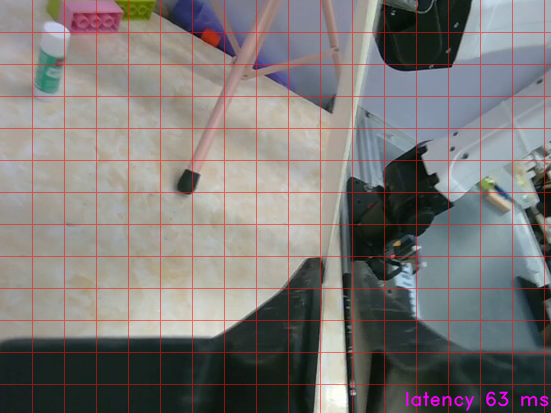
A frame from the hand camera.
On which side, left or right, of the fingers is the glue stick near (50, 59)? Left.
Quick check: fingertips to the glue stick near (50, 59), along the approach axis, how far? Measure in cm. 26.8 cm.
